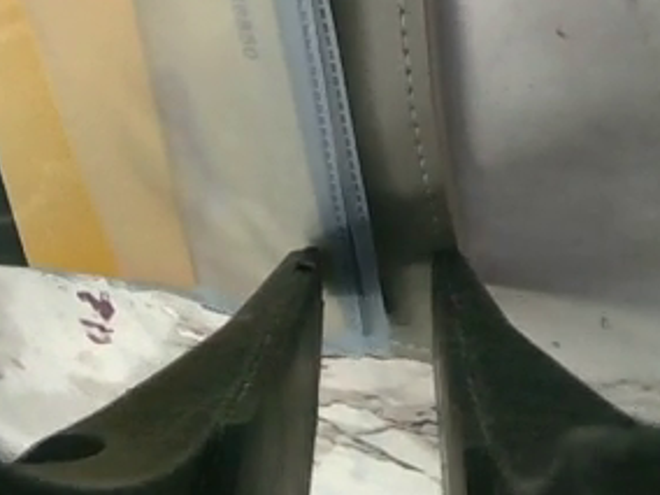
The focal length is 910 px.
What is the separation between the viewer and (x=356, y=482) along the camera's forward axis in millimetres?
215

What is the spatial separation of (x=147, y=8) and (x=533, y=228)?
6.7 centimetres

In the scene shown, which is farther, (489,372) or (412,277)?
(412,277)

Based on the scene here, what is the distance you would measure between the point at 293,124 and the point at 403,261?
0.031 metres

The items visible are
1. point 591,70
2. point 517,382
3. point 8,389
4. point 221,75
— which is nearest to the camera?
point 517,382

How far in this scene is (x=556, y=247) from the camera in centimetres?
14.0

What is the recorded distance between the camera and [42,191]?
17.0 cm

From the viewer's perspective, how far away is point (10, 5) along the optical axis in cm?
14.4

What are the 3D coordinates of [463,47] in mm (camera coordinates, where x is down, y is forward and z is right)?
(-28, 124, 19)

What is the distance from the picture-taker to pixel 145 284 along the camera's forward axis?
0.179m

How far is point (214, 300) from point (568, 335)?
66mm

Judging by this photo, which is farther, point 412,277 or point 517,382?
point 412,277

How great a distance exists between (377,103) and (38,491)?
97mm

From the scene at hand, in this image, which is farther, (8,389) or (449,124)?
(8,389)

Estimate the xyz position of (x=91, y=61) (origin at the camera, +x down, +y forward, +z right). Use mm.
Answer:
(-30, 146, -37)

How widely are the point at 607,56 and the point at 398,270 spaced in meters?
0.055

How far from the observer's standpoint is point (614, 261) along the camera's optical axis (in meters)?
0.136

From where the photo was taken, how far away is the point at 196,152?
0.494ft

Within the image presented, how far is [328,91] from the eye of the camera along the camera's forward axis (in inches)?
5.20

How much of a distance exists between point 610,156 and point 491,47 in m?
0.023

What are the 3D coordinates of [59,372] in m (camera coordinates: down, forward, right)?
(0.032, 0.251, -0.070)

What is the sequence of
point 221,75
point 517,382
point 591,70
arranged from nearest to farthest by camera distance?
1. point 517,382
2. point 591,70
3. point 221,75

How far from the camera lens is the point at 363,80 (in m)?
0.132
